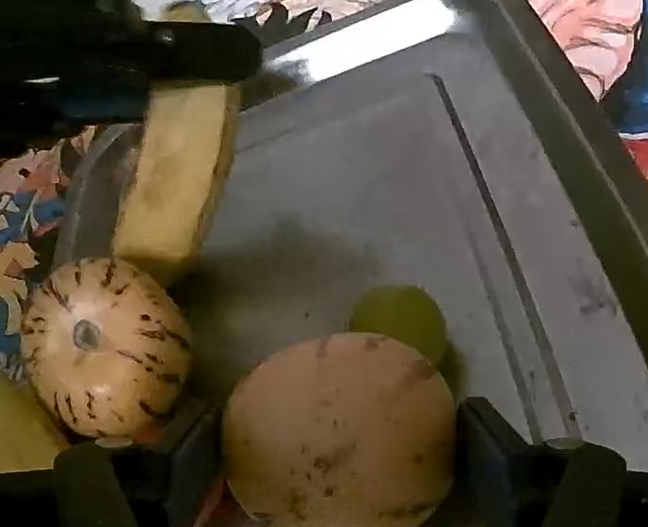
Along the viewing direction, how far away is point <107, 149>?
30.6 cm.
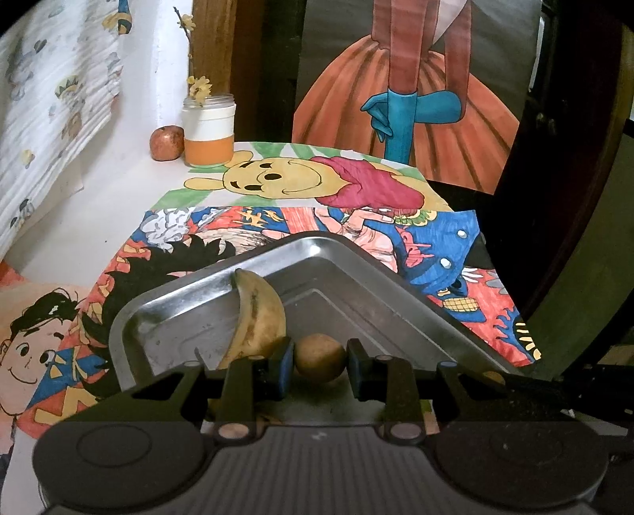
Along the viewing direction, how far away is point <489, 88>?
54.1 cm.
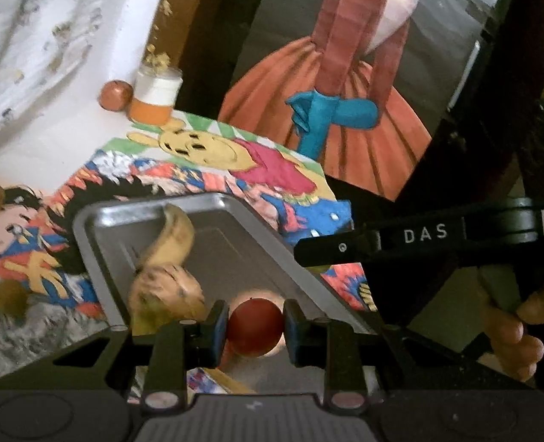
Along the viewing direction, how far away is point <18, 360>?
14.0 cm.
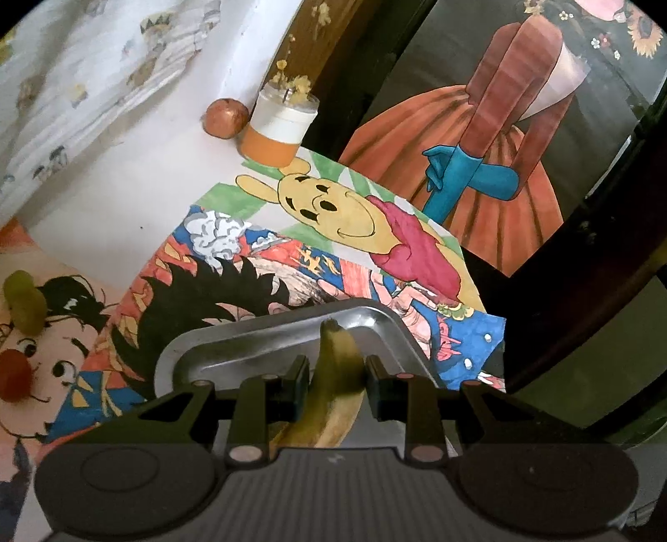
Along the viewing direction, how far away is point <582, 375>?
62.8 cm.
